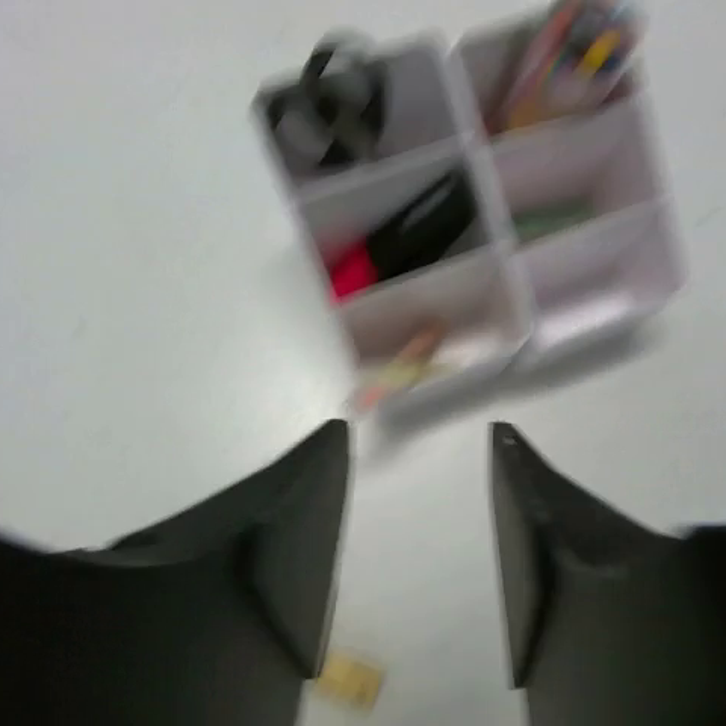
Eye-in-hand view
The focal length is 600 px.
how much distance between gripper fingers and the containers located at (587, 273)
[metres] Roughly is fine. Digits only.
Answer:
0.27
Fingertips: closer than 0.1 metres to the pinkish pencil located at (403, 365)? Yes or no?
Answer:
No.
